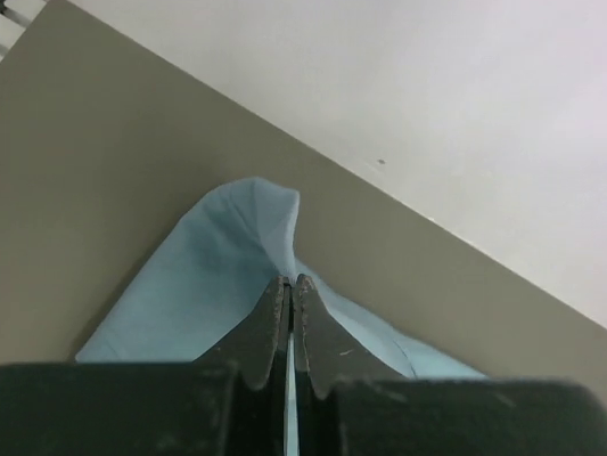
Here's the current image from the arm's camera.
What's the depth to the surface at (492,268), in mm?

~469 millimeters

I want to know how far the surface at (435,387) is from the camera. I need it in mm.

~33 millimeters

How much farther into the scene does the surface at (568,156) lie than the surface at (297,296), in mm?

~183 millimeters

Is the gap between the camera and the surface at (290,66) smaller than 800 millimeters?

Yes

